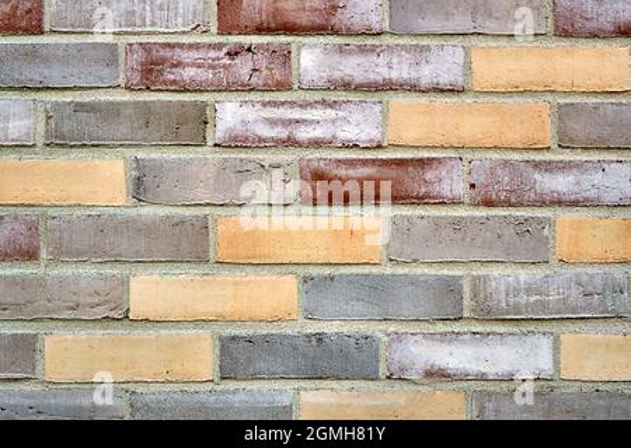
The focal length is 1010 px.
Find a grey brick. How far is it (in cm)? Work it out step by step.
Pixel: (470, 356)
Opposite edges: (387, 356), (553, 356)
Size in the image = 553 - 387 = 166 px
Physical size: about 23.5 cm
Distance from the camera = focal length * physical size / size in the image = 1010 * 23.5 / 166 = 143.0 cm
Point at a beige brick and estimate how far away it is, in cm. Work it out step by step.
Pixel: (213, 298)
Opposite edges: (129, 298), (296, 298)
Size in the image = 296 - 129 = 167 px
Physical size: about 23.5 cm
Distance from the camera = focal length * physical size / size in the image = 1010 * 23.5 / 167 = 142.1 cm
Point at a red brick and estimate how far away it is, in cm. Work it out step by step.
Pixel: (208, 66)
Opposite edges: (126, 66), (290, 66)
Size in the image = 290 - 126 = 164 px
Physical size: about 23.0 cm
Distance from the camera = focal length * physical size / size in the image = 1010 * 23.0 / 164 = 141.6 cm
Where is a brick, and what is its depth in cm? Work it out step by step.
Pixel: (129, 357)
Opposite edges: (45, 359), (212, 357)
Size in the image = sqrt((212 - 45)^2 + (359 - 357)^2) = 167 px
Physical size: about 23.6 cm
Distance from the camera = focal length * physical size / size in the image = 1010 * 23.6 / 167 = 142.7 cm
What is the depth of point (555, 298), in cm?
142.9
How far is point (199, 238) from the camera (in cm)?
141.6
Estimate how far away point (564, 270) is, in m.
1.426
